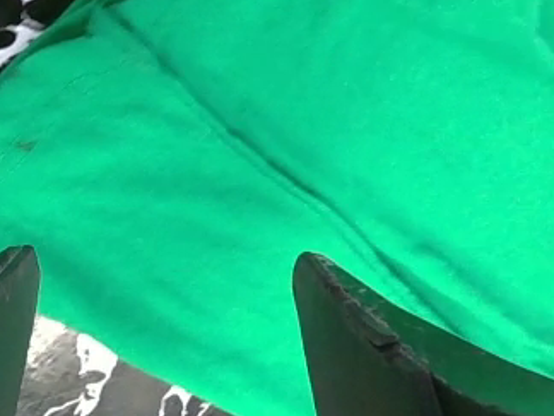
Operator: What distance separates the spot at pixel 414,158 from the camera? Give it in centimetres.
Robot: 27.5
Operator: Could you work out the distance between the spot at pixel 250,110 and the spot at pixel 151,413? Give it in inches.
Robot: 5.2
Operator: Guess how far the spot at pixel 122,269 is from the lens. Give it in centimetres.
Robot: 22.7
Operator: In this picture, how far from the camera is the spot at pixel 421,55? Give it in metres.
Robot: 0.253
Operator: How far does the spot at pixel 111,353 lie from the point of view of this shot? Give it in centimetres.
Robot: 24.7
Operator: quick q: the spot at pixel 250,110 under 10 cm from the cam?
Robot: no
